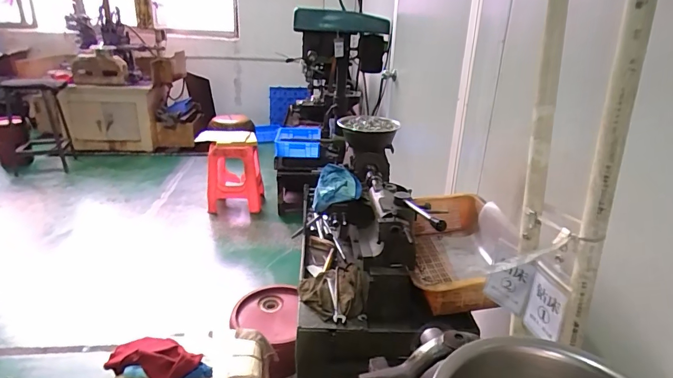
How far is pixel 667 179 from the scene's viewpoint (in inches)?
26.69

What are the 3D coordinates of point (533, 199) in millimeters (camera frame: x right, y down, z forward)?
(263, 14, 547)

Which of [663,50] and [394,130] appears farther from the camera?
[394,130]

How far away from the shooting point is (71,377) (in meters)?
1.602

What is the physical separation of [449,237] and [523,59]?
643 mm

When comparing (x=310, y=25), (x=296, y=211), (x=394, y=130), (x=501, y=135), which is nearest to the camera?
(x=394, y=130)

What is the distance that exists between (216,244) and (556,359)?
263.8 cm

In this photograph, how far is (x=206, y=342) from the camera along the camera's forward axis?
813 mm

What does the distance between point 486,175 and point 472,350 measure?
1.432 metres

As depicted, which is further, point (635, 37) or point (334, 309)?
point (334, 309)

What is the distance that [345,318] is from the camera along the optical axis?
2.770 feet

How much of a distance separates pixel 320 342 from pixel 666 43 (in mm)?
734

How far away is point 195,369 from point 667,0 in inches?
32.64

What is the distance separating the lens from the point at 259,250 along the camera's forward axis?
2691 mm

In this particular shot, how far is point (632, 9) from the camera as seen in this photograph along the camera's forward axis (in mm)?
386

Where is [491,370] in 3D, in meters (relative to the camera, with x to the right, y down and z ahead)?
(0.137, 0.161, 0.363)

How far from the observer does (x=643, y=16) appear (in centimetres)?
37.2

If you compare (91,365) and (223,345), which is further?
(91,365)

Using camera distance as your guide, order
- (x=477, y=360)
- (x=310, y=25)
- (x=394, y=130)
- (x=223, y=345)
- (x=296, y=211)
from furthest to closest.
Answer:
(x=296, y=211) > (x=310, y=25) > (x=394, y=130) > (x=223, y=345) > (x=477, y=360)

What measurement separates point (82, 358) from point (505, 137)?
189.8cm

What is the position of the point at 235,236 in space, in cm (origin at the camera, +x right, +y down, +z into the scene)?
(-71.2, 33.7, 289.2)

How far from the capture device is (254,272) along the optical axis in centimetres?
245.5

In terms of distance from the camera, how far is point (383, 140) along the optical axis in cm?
112.5
